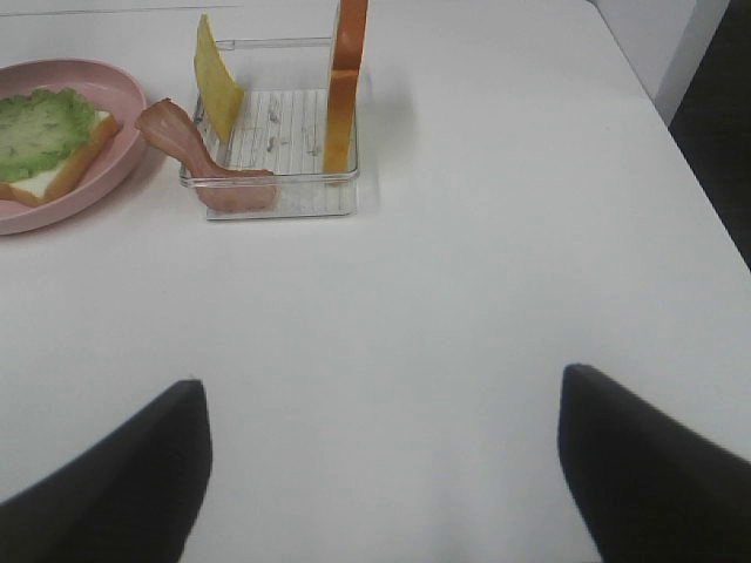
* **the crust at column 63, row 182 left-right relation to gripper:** left
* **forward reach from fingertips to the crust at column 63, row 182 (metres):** 0.365
